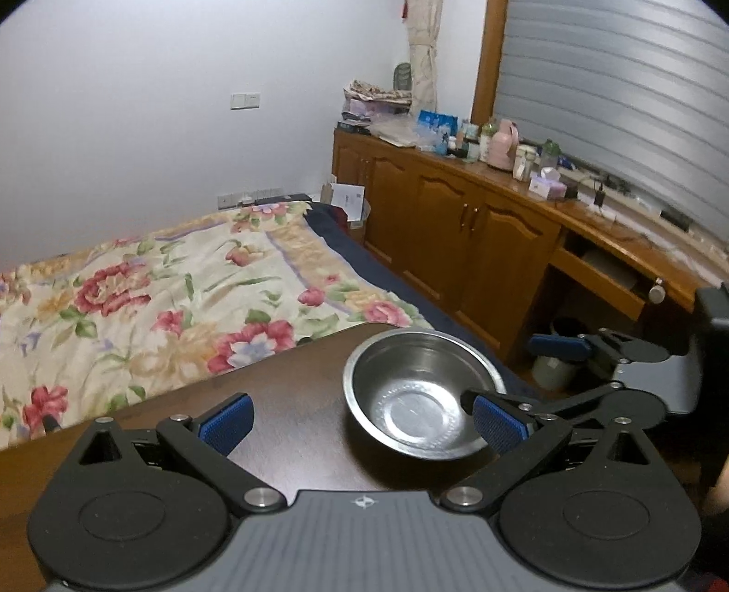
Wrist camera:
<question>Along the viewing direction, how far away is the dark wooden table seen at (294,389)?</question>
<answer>Depth: 28.5 cm.</answer>
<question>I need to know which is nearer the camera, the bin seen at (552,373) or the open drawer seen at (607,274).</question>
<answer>The open drawer sits closer.</answer>
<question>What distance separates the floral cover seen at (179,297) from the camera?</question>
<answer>It's 80.0 cm away.</answer>
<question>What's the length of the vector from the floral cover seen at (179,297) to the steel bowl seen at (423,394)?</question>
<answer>Estimated: 74.6 cm.</answer>
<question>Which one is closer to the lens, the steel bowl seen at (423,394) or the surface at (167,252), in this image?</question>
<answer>the steel bowl seen at (423,394)</answer>
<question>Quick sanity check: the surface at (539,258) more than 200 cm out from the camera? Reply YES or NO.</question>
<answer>NO.</answer>
